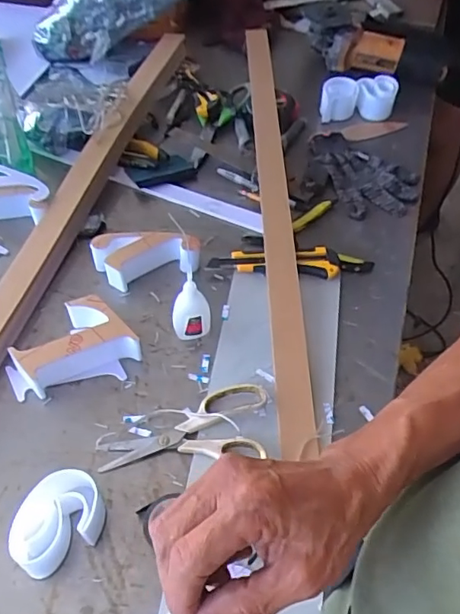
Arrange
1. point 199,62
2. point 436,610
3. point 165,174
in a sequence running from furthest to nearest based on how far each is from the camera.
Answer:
1. point 199,62
2. point 165,174
3. point 436,610

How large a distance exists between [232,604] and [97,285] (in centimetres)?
50.4

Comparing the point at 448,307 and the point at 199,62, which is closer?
the point at 199,62

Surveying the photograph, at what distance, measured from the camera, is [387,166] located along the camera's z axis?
2.853 feet

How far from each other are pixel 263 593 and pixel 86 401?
37.4 cm

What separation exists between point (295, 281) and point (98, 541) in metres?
0.383

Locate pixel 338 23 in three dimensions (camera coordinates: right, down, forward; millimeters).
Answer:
(190, -498, 1010)

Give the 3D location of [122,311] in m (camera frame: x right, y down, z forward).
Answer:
(-0.135, 0.007, 0.663)

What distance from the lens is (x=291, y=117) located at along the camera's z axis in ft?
2.954

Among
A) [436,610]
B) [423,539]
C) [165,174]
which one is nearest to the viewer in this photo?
[436,610]

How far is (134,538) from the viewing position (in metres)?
0.484

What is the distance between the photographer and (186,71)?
98.0cm

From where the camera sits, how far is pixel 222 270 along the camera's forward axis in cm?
70.4

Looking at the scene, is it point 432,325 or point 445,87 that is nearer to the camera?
point 445,87

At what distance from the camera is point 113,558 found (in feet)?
1.546

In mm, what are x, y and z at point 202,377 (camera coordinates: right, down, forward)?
(-32, 81, 604)

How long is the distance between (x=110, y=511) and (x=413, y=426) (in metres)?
0.315

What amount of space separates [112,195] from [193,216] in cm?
14.5

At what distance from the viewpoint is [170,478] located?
52.4 centimetres

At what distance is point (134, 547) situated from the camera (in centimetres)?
47.9

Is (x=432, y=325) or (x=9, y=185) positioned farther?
(x=432, y=325)

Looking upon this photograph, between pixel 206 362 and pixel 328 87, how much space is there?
582mm

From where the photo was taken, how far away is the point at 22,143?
81.4 cm
